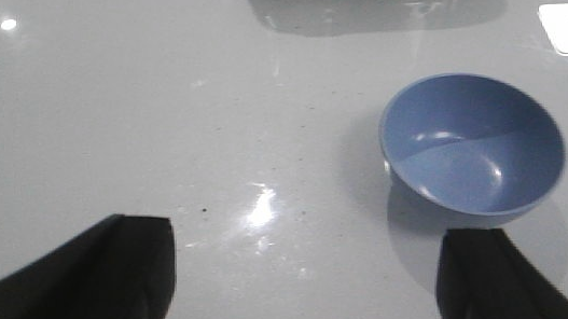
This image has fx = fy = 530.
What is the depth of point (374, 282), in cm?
37.6
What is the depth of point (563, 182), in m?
0.429
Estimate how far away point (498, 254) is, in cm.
9.8
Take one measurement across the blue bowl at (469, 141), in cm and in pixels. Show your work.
Physical size ≈ 13.1 cm
Opposite edges: (381, 119), (561, 171)
Apparent size = sqrt((561 - 381)^2 + (171 - 119)^2) = 187 px
